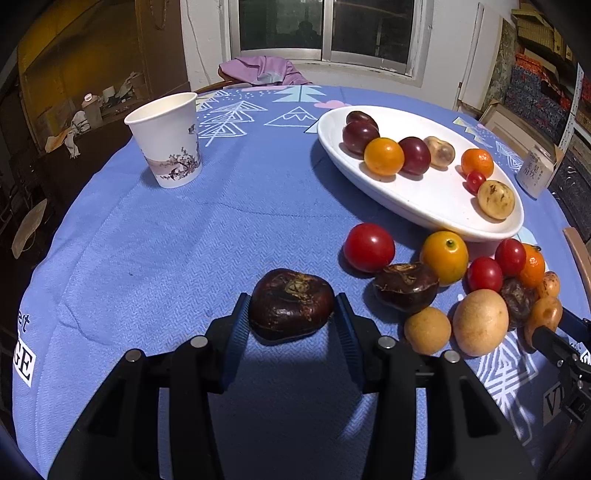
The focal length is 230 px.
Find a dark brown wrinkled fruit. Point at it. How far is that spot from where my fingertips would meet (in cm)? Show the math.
Where the fingertips would meet: pixel (291, 302), depth ≈ 13.1 cm
Dark brown wrinkled fruit: pixel (292, 304), depth ≈ 10.5 cm
Forward = object depth - fingertip depth = 10.5 - 13.1 = -2.6 cm
Right of the fingertips ≈ 0.0 cm
Down from the fingertips ≈ -0.6 cm
Total distance = sqrt(forward^2 + right^2 + down^2) = sqrt((-2.6)^2 + 0.0^2 + (-0.6)^2) = 2.7 cm
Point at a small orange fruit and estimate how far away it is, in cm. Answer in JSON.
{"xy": [475, 159], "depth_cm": 18.9}
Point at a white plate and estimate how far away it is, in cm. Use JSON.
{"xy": [436, 200], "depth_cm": 18.3}
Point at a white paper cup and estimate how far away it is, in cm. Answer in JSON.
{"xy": [163, 127], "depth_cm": 15.0}
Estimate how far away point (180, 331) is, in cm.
11.7
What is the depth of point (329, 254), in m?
0.15
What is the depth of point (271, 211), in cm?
17.9
